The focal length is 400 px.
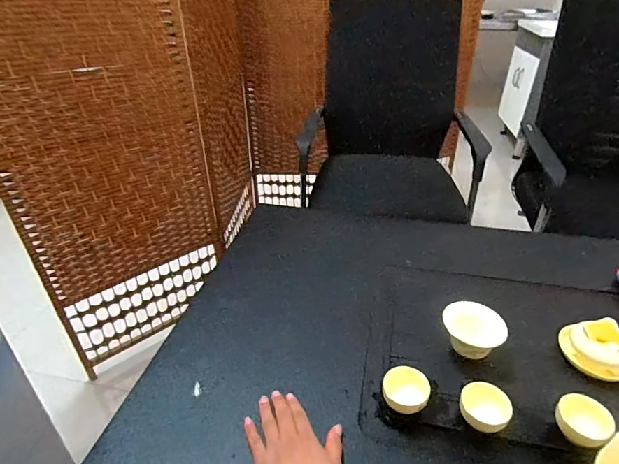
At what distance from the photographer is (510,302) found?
0.766 m

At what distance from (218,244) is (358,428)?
95.0cm

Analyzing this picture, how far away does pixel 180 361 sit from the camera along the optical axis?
2.013ft

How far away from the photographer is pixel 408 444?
0.511m

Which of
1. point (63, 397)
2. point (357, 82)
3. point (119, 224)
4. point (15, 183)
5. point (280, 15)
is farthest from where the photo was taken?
point (357, 82)

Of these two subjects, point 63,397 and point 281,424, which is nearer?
point 281,424

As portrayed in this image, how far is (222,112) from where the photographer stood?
1.298 metres

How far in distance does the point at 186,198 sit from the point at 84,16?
514mm

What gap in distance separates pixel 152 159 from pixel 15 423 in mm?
672

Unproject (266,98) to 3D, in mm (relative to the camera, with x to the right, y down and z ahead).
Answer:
(-174, -541, 1634)

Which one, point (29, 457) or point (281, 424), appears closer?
point (281, 424)

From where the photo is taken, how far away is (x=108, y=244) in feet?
3.626

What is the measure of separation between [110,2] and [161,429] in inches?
34.36

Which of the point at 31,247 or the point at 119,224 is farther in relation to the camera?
the point at 119,224

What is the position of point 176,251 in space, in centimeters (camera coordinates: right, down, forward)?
(-41.6, 6.0, 127.3)

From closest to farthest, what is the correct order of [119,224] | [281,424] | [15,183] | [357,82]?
[281,424], [15,183], [119,224], [357,82]

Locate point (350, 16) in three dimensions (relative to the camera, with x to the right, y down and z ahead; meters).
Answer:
(0.149, -0.790, 1.477)

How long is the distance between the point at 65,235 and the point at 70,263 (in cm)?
8.1

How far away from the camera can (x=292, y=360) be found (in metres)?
0.623

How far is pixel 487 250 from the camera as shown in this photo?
0.892 metres

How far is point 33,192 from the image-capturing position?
933 millimetres

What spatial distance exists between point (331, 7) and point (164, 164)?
852mm

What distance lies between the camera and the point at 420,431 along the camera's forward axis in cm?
52.3
